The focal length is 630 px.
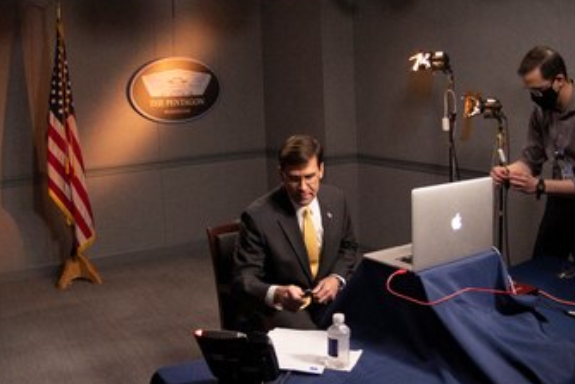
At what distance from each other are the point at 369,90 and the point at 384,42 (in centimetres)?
52

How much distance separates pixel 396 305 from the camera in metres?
2.17

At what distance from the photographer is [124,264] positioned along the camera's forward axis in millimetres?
6720

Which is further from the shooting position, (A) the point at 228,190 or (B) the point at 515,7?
(A) the point at 228,190

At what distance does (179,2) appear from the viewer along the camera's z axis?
6726 millimetres

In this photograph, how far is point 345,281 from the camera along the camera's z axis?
2.80m

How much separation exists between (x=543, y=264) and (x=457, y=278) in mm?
1126

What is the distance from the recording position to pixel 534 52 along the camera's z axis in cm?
366

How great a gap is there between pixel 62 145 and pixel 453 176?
360 cm

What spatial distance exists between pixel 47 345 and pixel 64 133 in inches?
84.7

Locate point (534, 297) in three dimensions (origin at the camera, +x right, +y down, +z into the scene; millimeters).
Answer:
(998, 422, 2521)

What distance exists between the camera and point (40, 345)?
4.65 m

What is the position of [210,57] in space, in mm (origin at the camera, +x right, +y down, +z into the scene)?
(-835, -1483, 6957)

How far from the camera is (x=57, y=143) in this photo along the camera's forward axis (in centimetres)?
595

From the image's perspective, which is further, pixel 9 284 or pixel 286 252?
pixel 9 284

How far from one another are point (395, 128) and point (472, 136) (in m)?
0.94

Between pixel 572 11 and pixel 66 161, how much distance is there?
4490 millimetres

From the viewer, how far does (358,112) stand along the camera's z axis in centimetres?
645

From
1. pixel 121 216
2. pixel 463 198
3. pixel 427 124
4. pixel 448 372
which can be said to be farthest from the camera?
pixel 121 216

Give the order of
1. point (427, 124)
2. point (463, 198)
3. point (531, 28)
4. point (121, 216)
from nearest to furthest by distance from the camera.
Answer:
point (463, 198)
point (531, 28)
point (427, 124)
point (121, 216)

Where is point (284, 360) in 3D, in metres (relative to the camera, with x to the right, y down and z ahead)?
(-0.01, 0.55, 2.08)

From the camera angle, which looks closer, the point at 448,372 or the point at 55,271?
the point at 448,372

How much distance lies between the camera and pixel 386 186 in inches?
247
